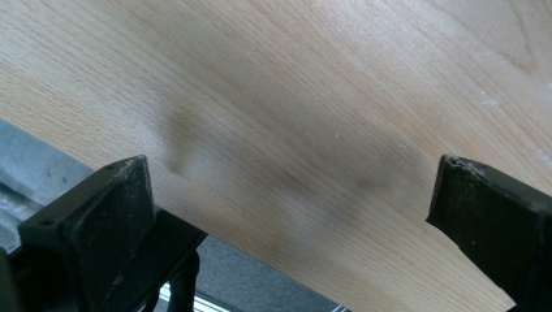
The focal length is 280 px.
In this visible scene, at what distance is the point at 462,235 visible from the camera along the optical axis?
3.00 inches

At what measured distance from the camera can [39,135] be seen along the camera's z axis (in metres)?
0.098

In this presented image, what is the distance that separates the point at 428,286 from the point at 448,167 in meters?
0.080

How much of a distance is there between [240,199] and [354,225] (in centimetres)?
4.8

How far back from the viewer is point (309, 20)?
0.086m

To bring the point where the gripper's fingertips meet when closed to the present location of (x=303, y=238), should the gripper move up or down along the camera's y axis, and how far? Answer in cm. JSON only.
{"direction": "down", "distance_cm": 2.8}

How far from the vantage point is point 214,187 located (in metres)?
0.108

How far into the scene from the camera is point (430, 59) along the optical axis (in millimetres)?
92

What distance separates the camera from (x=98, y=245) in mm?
62

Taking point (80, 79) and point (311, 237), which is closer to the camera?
point (80, 79)

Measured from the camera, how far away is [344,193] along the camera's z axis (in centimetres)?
11.0

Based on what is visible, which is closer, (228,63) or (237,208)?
(228,63)

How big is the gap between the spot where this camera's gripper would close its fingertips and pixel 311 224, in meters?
0.022

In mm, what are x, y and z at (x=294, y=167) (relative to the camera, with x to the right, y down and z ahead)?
(7, 4, 106)

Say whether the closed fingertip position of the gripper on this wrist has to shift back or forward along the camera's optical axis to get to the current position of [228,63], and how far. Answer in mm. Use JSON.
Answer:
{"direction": "back", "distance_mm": 22}

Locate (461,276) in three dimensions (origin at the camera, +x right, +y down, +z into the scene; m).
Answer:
(0.084, 0.055, 0.127)

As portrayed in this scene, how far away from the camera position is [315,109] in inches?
3.84

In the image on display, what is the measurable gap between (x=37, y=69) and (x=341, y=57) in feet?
0.322

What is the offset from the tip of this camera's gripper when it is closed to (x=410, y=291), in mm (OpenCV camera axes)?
(54, 57, 18)

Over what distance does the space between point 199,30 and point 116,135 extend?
47mm

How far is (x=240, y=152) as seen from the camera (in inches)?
4.06

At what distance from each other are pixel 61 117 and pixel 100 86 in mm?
19

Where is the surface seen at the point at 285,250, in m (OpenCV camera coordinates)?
(0.004, 0.040, 0.120)

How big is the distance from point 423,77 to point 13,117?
0.459ft
